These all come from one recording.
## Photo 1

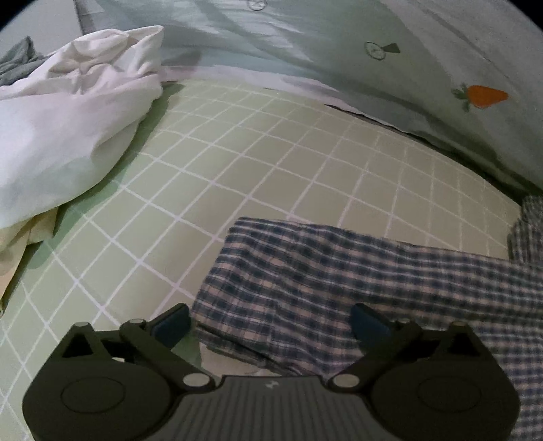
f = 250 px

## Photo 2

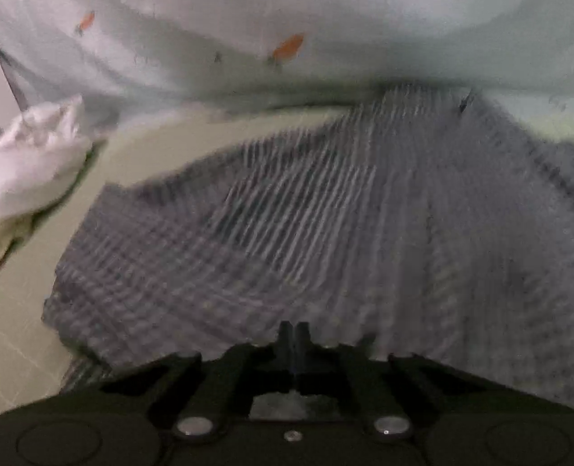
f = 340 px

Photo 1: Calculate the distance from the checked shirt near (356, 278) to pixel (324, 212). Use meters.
~0.052 m.
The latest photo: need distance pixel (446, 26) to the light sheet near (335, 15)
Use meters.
~0.155 m.
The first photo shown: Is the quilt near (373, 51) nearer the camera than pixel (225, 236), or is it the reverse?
Pixel (225, 236).
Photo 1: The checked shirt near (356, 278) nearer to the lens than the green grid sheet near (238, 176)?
Yes.
